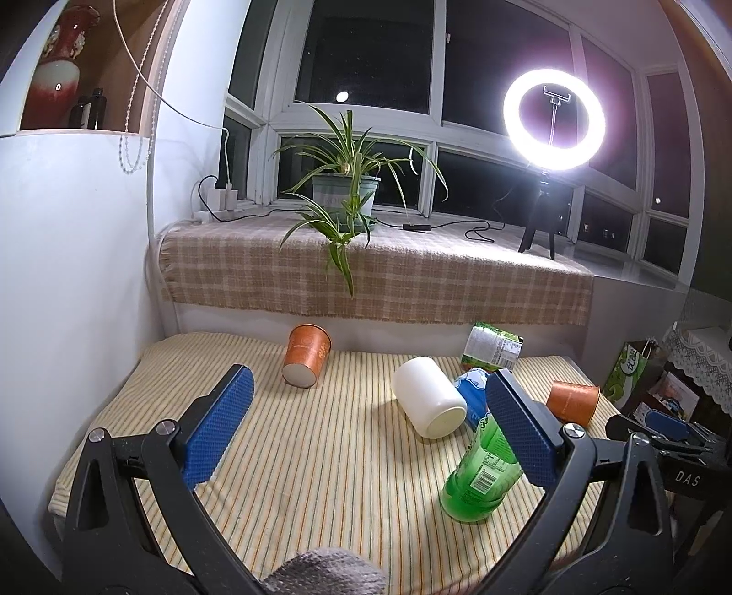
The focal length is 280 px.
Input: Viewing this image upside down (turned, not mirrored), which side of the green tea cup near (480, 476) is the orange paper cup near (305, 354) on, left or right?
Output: right
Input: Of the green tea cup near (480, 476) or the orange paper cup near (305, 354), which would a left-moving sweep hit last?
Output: the orange paper cup
